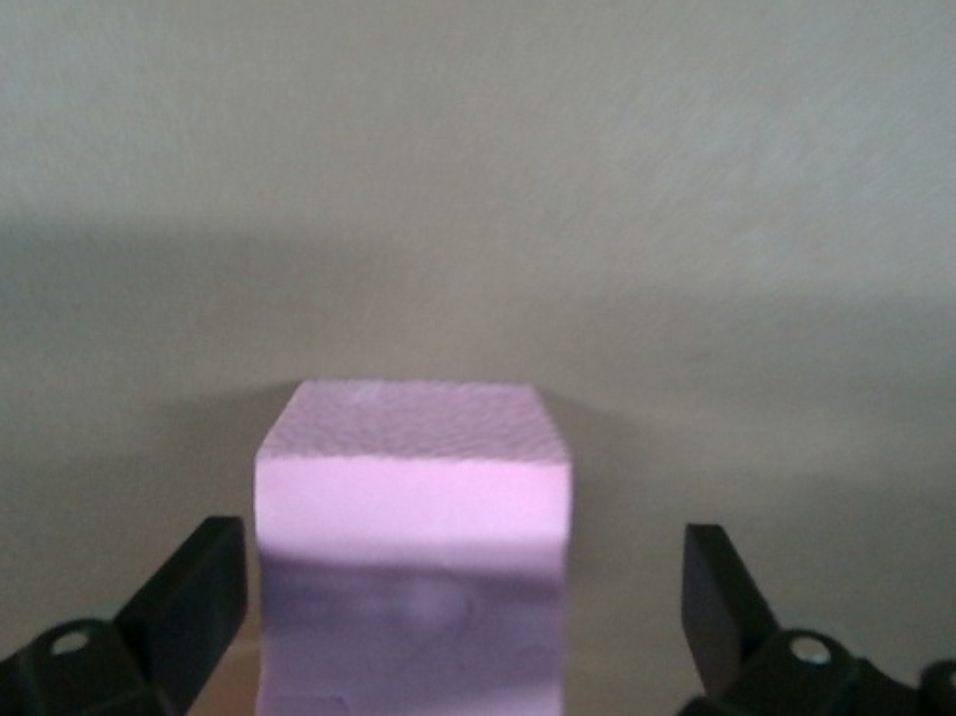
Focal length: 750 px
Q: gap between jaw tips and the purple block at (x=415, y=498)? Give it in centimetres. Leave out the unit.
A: 3.9
